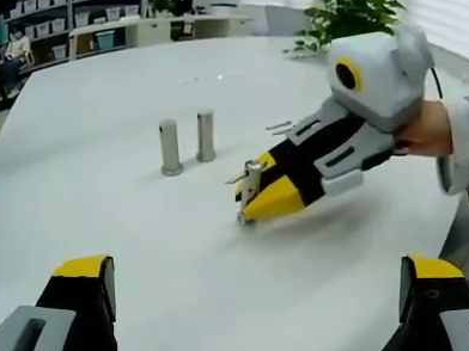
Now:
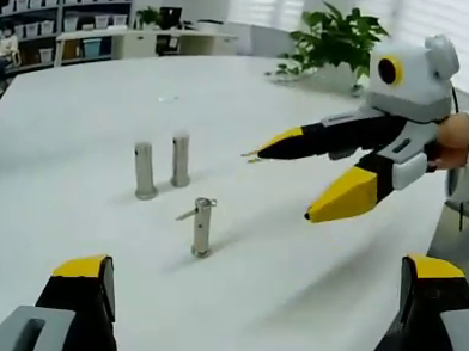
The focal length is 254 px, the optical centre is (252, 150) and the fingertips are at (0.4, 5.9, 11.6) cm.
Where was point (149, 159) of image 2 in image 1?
[174, 136]
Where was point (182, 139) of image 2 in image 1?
[206, 114]
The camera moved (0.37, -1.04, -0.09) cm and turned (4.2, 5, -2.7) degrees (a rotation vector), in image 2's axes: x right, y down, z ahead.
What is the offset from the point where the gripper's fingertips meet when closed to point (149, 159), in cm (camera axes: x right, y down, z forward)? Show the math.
Same point in image 1: (174, 136)
Lens distortion: small
Corrected for the turn = (174, 136) rotated by (-4.2, -5, 2.7) degrees = (150, 150)
Parallax in y = 150 - 159 = -9 px, too small to triangulate
Depth ≈ 25.8 cm
Right of the camera ≈ -11.1 cm
Down from the camera ≈ 0.9 cm
Offset = (right, down, depth) - fingertips = (-11.1, 0.9, 25.8) - (0.4, 5.9, 11.6) = (-11.5, -5.0, 14.2) cm
Between the fingers? no
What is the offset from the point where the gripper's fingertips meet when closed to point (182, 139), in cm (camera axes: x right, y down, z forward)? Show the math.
Same point in image 1: (206, 114)
Lens distortion: small
Corrected for the turn = (206, 114) rotated by (-4.2, -5, 2.7) degrees = (184, 130)
Parallax in y = 130 - 139 = -9 px, too small to triangulate
Depth ≈ 28.0 cm
Right of the camera ≈ -7.9 cm
Down from the camera ≈ -1.3 cm
Offset = (right, down, depth) - fingertips = (-7.9, -1.3, 28.0) - (0.4, 5.9, 11.6) = (-8.3, -7.2, 16.4) cm
Between the fingers? no
